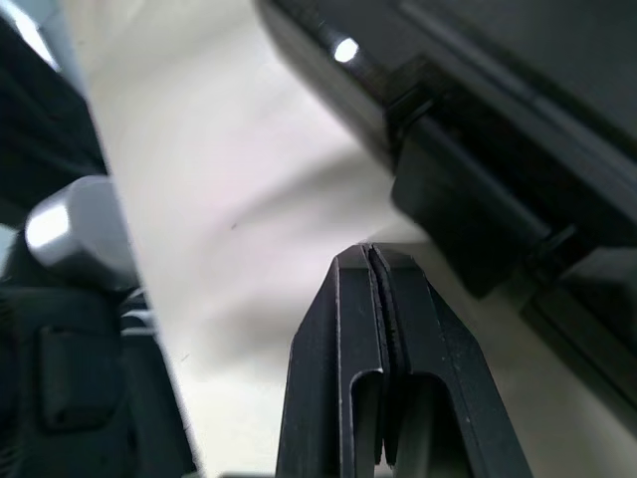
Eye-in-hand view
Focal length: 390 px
Tell me if the point at x=398, y=348 is farther away than the point at x=234, y=428. no
Say the depth of the point at x=532, y=320. (Unit: cm) 7.6 cm
Work out how far the point at x=610, y=438 is from the camera's viewpoint. (Unit: cm) 7.3 cm
